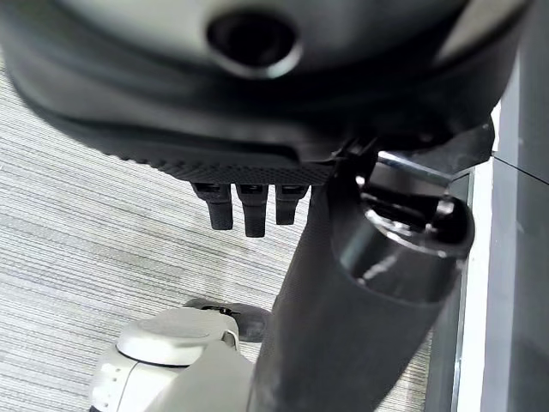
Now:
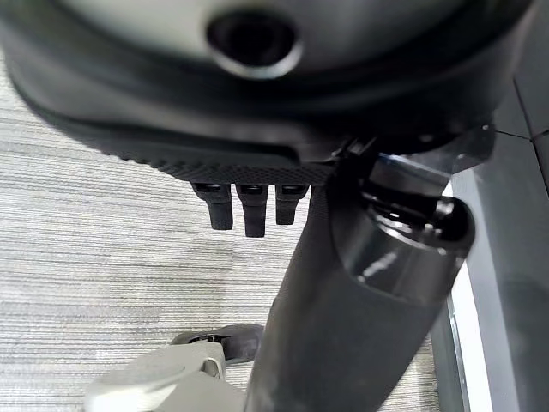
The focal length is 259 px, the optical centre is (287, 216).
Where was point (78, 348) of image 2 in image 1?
[102, 286]
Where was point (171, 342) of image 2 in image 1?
[185, 305]
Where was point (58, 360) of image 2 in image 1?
[81, 293]
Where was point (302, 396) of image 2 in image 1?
on the gripper
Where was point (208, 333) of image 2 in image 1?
[218, 305]
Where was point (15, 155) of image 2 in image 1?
hidden
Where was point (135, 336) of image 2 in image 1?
[154, 289]
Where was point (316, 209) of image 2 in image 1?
on the gripper
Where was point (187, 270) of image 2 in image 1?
[214, 242]
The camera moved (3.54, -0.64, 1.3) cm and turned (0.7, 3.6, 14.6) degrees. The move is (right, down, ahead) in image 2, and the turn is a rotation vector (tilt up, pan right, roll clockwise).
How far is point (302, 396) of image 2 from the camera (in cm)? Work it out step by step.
Match in image 1: it moves with the camera, so can't triangulate
Estimated depth: about 9.3 cm
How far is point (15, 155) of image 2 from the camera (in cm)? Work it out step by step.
Match in image 1: hidden, so can't triangulate
Estimated depth: about 51.0 cm
